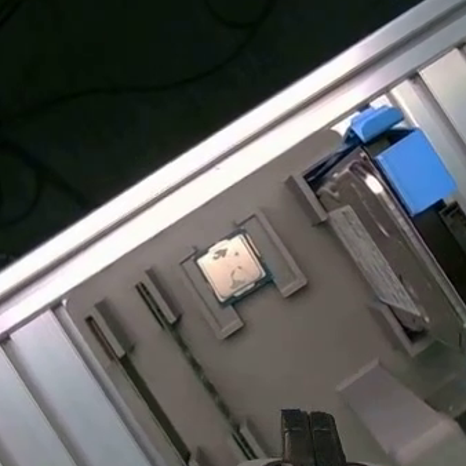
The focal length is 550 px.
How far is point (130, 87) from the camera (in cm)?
114.0
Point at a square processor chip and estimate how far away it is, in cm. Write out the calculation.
Pixel: (228, 270)
Opposite edges: (217, 241), (249, 293)
Apparent span = sqrt((249 - 217)^2 + (293 - 241)^2) = 61 px
Physical span ≈ 3.7 cm
Distance = focal length * physical span / apparent span = 550 * 3.7 / 61 = 33.4 cm
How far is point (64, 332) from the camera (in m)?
0.35
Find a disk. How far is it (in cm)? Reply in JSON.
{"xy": [433, 254], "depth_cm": 20.1}
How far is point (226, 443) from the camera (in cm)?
33.9
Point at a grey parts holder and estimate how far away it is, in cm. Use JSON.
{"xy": [295, 338], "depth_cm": 34.2}
